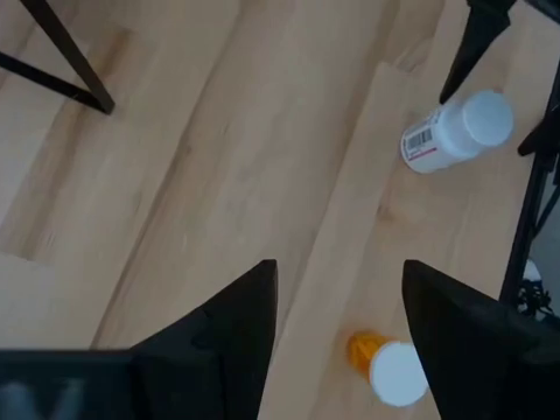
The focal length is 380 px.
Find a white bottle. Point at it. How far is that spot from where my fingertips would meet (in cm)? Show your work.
Where the fingertips would meet: pixel (344, 279), depth ≈ 11.0 cm
White bottle: pixel (468, 127), depth ≈ 27.6 cm
Ahead = object depth - fingertip depth = 27.6 - 11.0 = 16.6 cm
Right of the fingertips ≈ 10.7 cm
Down from the fingertips ≈ -8.2 cm
Straight-line distance = √(ahead² + right² + down²) = √(16.6² + 10.7² + (-8.2)²) = 21.4 cm
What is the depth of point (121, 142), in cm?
30.5
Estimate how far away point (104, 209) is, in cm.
29.8
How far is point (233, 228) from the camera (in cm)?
32.1
